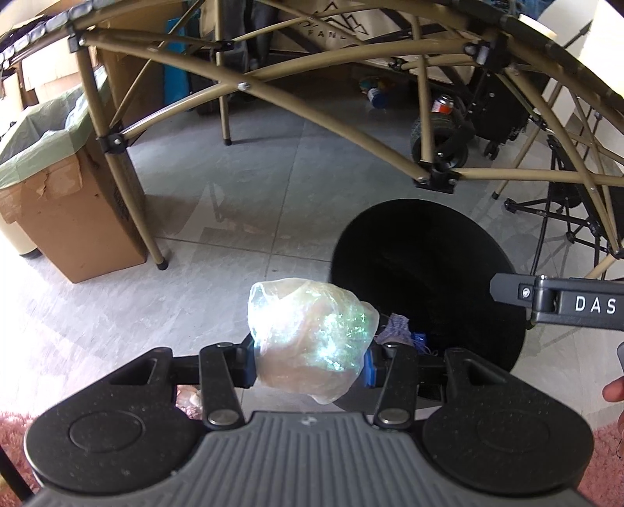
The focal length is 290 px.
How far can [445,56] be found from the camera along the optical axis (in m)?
0.509

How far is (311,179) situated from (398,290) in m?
0.388

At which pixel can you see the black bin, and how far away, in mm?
(425, 281), 403 mm

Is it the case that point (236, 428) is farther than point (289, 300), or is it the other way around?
point (289, 300)

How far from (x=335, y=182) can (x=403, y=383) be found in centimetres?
67.6

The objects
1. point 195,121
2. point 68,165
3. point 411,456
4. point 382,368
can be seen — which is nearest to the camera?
point 411,456

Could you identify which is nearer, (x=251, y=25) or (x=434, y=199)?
(x=251, y=25)

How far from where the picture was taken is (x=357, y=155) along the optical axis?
0.779 metres

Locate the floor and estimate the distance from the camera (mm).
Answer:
[254, 187], 676 mm

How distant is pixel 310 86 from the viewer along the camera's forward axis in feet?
3.318

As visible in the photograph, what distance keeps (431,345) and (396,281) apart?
0.421ft

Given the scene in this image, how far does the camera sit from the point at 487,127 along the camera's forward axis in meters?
0.678

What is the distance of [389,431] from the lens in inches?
2.18

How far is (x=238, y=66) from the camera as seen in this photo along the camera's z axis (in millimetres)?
604

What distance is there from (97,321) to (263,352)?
0.539 m

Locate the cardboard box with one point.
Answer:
[70, 218]

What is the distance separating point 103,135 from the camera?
27.1 cm

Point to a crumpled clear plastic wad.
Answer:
(312, 343)

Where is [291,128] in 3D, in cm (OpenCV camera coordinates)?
(-5.9, -40.5, 82.7)

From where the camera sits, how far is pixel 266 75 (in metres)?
0.218

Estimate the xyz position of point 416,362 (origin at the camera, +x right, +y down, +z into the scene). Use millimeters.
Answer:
(34, 33, 86)
